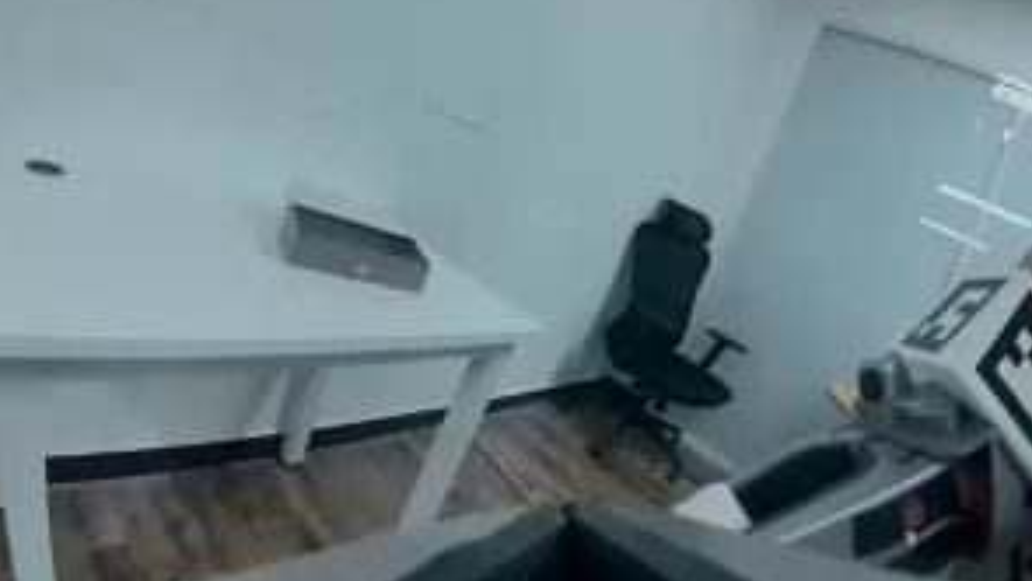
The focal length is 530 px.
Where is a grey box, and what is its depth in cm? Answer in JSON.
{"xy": [320, 239], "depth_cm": 71.9}
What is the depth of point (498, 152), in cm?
150.4
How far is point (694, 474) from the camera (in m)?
2.38
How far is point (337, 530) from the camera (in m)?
1.11
